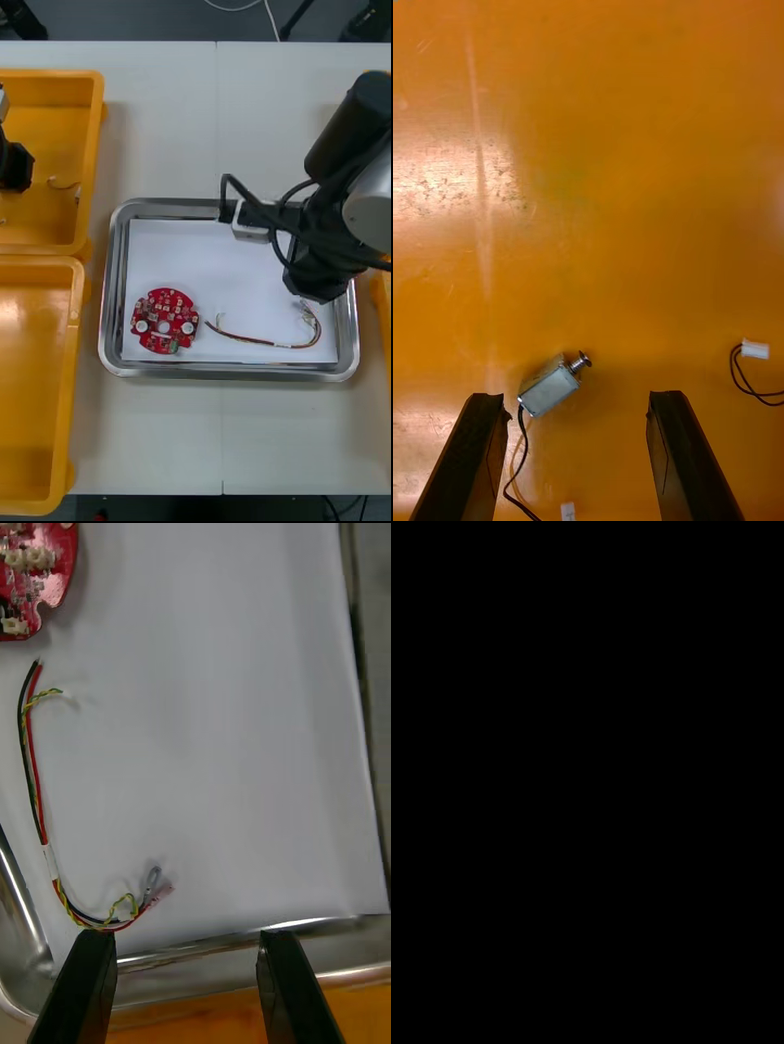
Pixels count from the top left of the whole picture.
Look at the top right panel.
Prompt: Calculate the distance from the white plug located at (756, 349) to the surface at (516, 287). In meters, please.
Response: 0.088 meters

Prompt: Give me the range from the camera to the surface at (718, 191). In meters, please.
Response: Around 0.110 meters.

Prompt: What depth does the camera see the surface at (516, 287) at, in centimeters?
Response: Close to 11.6 centimeters.

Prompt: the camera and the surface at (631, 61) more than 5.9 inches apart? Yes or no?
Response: No.

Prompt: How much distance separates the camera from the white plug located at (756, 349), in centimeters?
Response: It's roughly 11.2 centimeters from the lens.

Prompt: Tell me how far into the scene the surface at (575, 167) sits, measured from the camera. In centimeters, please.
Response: The depth is 11.0 centimeters.

